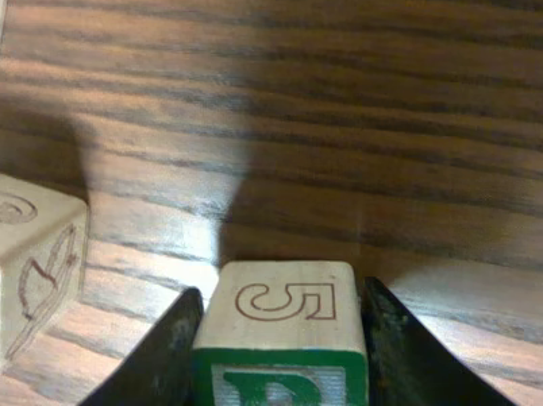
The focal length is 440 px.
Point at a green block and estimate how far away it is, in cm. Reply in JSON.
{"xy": [278, 324], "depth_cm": 7.9}
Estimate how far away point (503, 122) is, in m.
0.086
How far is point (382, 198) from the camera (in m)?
0.095
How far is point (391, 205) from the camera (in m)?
0.095
